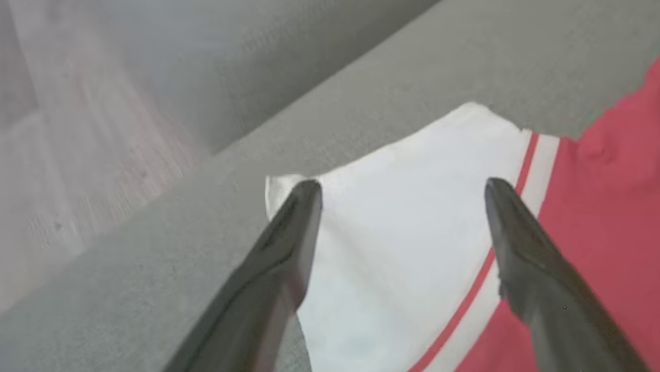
The point at (31, 334) vs the point at (652, 196): is the first one farther from the camera? Yes or no?
Answer:
yes
From the camera's viewpoint, is the point at (74, 183) closer in than the point at (579, 174)? Yes or no?
Answer:
no
Can you tell how far the point at (331, 175) is from the camera?
Answer:
It's about 0.225 meters away.
I need to know if the point at (655, 198) is closer than 0.09 meters to the camera. Yes or no?
Answer:
no
How far are the point at (331, 175) and the point at (31, 334) from each other?
Answer:
Just about 0.176 meters.
What is the distance between the camera and the point at (76, 196)?
Answer:
The camera is 0.780 meters from the point at (76, 196).
